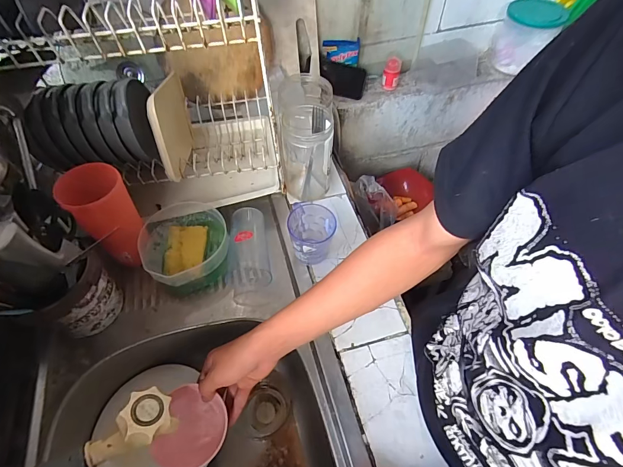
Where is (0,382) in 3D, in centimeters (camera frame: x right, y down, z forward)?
(-44.9, 21.5, 50.6)

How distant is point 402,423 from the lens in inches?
19.24

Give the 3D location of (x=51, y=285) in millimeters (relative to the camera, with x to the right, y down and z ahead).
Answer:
(-332, 66, 448)

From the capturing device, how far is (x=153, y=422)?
1.131ft

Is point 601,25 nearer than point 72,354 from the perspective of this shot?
Yes

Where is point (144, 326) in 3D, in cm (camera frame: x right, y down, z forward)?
(-27.3, 15.3, 57.4)

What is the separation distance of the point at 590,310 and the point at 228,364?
14.39 inches

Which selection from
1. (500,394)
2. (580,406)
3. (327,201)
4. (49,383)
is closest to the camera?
(580,406)

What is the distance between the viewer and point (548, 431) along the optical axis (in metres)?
0.243

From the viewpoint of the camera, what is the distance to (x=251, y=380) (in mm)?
465

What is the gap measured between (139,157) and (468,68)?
865 millimetres

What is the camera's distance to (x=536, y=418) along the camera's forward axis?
0.838 ft

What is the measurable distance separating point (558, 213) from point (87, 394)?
64.1cm

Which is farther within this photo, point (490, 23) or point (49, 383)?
point (490, 23)

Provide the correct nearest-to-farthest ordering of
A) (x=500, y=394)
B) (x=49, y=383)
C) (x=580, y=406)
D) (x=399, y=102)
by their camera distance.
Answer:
(x=580, y=406) < (x=500, y=394) < (x=49, y=383) < (x=399, y=102)

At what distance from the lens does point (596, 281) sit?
19.0cm

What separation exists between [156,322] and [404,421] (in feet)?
1.351

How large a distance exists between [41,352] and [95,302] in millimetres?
144

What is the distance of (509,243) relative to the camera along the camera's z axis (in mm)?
257

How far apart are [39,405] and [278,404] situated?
350 millimetres

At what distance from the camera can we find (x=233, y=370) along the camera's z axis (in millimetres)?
426

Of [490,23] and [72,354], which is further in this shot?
[490,23]

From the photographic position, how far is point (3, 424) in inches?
18.27
